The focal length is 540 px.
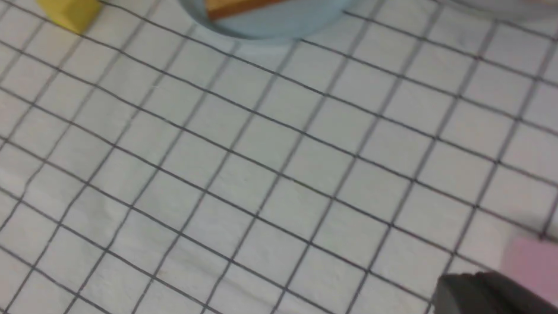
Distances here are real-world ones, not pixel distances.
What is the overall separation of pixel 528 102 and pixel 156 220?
31.0 cm

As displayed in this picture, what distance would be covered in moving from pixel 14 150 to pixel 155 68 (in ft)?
0.481

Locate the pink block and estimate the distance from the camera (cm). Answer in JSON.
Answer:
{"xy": [540, 266], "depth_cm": 35.0}

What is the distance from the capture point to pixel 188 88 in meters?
0.482

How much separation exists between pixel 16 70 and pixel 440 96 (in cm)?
38.8

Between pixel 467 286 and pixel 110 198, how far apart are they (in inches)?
15.29

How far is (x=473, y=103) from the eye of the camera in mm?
443

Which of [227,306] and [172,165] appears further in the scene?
[172,165]

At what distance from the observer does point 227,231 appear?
0.424m

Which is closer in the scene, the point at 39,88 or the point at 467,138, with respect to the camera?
the point at 467,138

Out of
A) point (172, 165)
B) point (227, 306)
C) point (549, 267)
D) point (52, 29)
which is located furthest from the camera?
point (52, 29)

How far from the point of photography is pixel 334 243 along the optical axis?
41.0cm

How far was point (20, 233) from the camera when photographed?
44.5 centimetres

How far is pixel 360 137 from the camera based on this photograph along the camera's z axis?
0.443 meters

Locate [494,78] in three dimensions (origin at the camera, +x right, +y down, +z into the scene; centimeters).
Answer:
(17.4, -6.3, 44.9)

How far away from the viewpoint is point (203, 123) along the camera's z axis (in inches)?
18.31

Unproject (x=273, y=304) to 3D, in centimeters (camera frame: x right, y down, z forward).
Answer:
(-0.4, 11.0, 39.7)

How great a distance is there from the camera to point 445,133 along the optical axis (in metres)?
0.435
